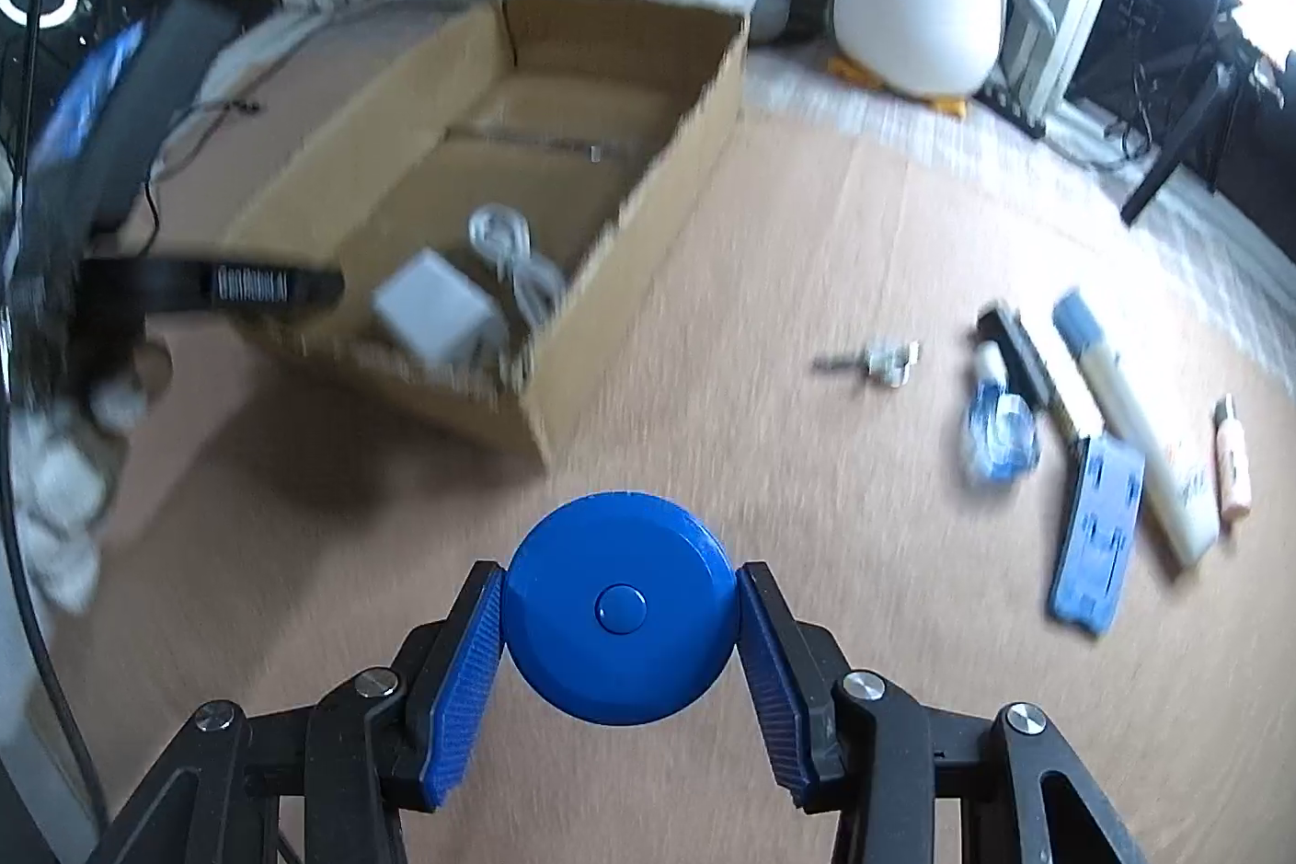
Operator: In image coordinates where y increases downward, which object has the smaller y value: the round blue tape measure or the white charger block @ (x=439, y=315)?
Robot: The white charger block
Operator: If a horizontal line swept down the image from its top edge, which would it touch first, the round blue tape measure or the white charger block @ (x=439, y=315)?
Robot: The white charger block
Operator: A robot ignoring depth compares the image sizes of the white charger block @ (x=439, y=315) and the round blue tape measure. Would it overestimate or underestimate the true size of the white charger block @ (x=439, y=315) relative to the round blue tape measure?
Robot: Underestimate
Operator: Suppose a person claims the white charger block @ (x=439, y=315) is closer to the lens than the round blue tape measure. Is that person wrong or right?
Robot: Wrong
